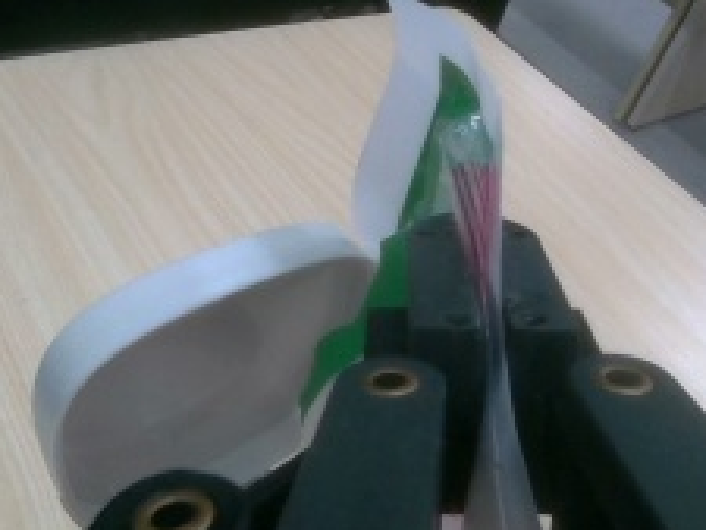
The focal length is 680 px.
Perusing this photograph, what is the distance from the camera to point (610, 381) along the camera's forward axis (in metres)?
0.071

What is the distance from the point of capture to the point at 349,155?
17.40 inches

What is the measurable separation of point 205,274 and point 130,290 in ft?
0.042

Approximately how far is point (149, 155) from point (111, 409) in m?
0.299

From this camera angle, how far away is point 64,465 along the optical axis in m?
0.133

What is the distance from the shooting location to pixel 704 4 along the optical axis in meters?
1.427

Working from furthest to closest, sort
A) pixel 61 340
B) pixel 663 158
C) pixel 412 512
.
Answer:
pixel 663 158
pixel 61 340
pixel 412 512

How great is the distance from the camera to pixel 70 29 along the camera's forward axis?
691mm

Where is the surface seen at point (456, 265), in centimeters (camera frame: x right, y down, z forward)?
(1.5, 0.0, 9.6)

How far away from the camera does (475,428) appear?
0.264 ft

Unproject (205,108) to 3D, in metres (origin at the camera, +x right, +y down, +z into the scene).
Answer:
(-0.094, -0.102, 0.443)

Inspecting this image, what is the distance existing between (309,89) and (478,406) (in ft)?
1.399

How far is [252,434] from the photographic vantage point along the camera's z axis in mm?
176

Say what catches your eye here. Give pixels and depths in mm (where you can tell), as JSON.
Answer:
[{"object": "thin packet", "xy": [434, 145]}, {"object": "lid", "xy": [183, 371], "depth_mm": 137}]

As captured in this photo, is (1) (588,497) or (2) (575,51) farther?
(2) (575,51)

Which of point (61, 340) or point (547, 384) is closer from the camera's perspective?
point (547, 384)

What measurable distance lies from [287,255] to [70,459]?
5.5cm

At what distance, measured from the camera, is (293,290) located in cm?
13.8
